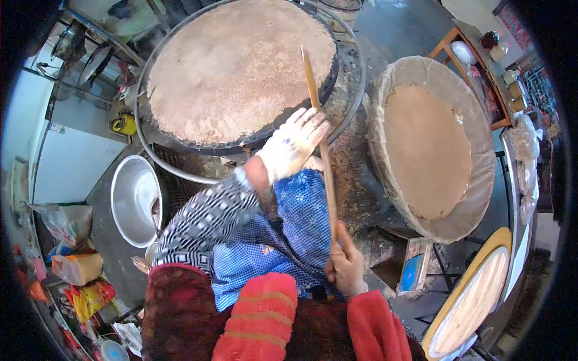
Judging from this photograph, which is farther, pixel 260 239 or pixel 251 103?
pixel 260 239

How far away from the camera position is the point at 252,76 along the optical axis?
43.3 centimetres

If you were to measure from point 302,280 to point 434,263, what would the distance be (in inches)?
48.03

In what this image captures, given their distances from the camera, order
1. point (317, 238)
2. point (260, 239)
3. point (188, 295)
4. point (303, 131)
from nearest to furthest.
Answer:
point (188, 295)
point (303, 131)
point (317, 238)
point (260, 239)

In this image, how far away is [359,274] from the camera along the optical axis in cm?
30.1

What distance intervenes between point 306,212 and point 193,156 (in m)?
0.82

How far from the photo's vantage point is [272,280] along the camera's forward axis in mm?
205

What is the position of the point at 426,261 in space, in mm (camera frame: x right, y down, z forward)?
(598, 347, 542)

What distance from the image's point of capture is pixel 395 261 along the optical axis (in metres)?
0.88

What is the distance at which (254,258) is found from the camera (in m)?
0.46

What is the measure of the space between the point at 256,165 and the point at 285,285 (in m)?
0.21

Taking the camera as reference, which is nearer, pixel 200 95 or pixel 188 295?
pixel 188 295

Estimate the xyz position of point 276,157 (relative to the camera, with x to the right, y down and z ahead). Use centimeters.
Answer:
(-1.3, -3.9, 33.7)

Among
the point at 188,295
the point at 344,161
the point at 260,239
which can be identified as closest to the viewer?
the point at 188,295

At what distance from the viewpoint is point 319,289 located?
0.34m

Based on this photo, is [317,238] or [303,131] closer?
[303,131]

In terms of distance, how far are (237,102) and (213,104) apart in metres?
0.07

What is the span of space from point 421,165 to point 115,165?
201.7 centimetres

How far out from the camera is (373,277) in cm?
87.4

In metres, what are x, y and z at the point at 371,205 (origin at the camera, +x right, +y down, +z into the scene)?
(0.478, 0.142, 0.917)

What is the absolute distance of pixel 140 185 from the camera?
0.76m

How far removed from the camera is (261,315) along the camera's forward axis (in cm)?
15.7

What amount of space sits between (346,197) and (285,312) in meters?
0.83
